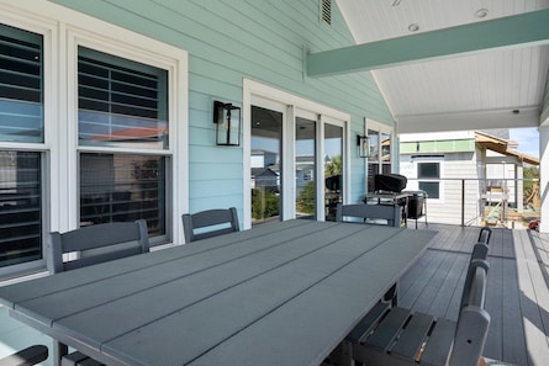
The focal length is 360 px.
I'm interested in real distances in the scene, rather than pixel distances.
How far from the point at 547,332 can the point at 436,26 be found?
4849mm

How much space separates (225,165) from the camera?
3343mm

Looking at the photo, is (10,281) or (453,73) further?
(453,73)

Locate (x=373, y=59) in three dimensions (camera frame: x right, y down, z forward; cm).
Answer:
(114, -143, 413)

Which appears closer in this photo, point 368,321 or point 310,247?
point 368,321

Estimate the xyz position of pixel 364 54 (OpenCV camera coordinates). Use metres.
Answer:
(1.05, -1.50, 4.18)

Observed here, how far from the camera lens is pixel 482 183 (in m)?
12.1

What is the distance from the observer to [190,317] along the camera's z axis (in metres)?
1.05

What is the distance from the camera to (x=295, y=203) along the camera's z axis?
4740 millimetres

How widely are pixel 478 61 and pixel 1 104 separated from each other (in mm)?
6882

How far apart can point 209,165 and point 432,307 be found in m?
2.39

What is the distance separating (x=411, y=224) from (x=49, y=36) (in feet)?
27.7

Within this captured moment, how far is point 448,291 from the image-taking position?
3.70 meters

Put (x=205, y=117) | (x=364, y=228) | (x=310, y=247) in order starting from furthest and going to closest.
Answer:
(x=205, y=117), (x=364, y=228), (x=310, y=247)

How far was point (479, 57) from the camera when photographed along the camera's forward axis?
6.18m

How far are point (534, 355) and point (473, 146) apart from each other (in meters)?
10.2

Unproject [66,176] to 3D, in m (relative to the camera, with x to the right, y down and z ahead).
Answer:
(-1.21, -0.04, 2.08)

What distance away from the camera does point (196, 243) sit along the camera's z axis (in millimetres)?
2041

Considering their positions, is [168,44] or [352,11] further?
[352,11]

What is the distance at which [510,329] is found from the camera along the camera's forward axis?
2.91 meters

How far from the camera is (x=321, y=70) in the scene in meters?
4.61

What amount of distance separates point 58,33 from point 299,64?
3.03 meters

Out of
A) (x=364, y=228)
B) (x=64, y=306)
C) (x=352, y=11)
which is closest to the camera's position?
(x=64, y=306)
